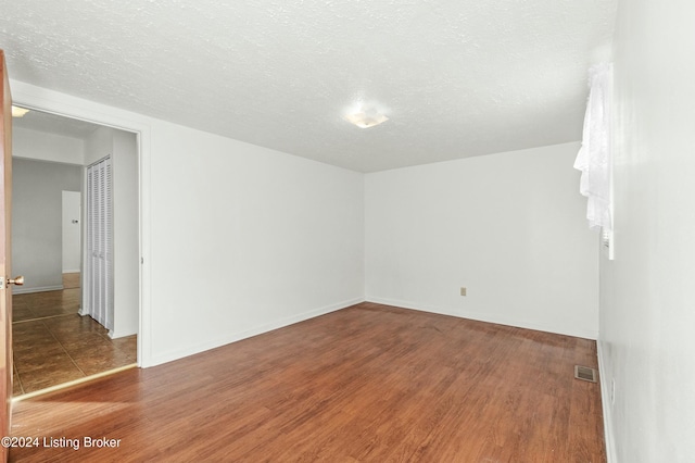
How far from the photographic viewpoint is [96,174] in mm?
4191

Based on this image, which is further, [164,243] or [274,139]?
[274,139]

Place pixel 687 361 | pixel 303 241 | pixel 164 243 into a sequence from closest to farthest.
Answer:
pixel 687 361
pixel 164 243
pixel 303 241

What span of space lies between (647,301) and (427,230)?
4045mm

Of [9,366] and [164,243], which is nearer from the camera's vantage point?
[9,366]

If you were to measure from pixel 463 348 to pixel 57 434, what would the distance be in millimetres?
3357

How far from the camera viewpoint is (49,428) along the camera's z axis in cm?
204

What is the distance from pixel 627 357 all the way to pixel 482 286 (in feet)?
10.4

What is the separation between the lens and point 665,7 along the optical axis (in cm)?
74

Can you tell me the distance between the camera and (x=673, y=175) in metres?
0.68

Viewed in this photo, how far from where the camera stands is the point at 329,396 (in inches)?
96.5

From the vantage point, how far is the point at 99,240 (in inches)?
163

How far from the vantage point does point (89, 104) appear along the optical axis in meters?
2.61

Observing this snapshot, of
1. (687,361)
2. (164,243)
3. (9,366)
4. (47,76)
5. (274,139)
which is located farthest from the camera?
(274,139)

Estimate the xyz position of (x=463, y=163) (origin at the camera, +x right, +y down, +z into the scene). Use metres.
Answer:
(1.66, -0.97, 4.62)

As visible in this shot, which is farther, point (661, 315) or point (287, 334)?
point (287, 334)

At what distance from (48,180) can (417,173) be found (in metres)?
7.19

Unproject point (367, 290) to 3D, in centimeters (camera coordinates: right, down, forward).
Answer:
(36, 106, 574)

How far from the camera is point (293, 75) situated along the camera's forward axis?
85.1 inches

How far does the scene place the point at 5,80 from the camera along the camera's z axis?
1.84 meters

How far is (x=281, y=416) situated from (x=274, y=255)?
225cm

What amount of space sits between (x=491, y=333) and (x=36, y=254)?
8.12 metres

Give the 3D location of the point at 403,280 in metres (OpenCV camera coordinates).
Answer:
(0.91, 0.81, 5.25)
